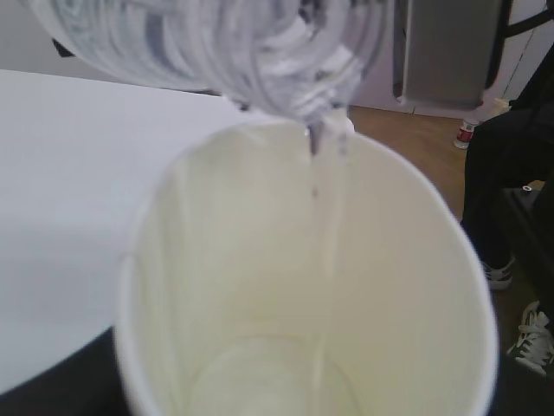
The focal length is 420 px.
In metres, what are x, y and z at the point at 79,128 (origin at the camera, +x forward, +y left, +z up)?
(0.412, 0.190, 0.062)

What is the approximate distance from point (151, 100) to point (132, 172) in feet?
0.448

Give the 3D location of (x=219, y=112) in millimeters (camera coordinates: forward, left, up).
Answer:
(473, 64, 91)

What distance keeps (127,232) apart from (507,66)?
2.247m

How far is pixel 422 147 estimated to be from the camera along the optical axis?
1.969 m

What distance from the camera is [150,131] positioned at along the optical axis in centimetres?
42.3

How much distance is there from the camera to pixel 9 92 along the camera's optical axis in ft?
1.470

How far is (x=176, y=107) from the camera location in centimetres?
47.0

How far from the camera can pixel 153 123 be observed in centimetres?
43.6

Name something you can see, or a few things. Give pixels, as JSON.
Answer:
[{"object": "water", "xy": [322, 208]}]

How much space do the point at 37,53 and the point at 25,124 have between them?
0.583 metres

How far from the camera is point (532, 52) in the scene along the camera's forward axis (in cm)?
201.7

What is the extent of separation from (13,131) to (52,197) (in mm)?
111

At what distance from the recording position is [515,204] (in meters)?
0.322

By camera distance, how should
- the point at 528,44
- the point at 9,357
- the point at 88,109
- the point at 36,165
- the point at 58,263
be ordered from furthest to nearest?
the point at 528,44 > the point at 88,109 > the point at 36,165 > the point at 58,263 > the point at 9,357

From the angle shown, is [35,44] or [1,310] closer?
[1,310]

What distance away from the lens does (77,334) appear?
244 mm
